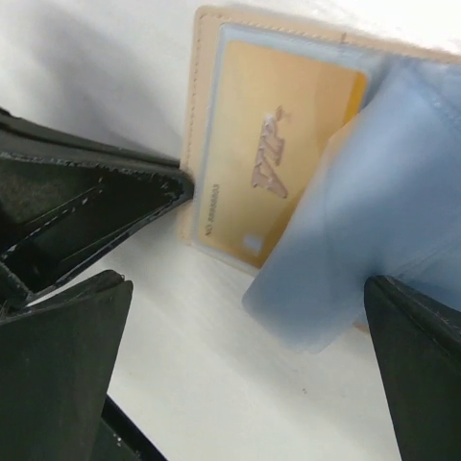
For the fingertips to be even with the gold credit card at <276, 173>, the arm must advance 0.038 m.
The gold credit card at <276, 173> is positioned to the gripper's right.
